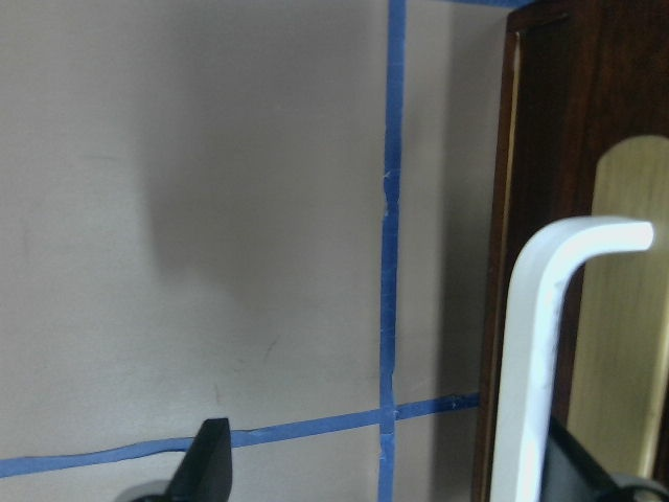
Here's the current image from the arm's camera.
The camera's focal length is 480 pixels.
the white handle offset left or right: right by 6 cm
the white handle depth (from camera): 15 cm
the white handle offset above or below gripper aim (wrist camera): up by 6 cm
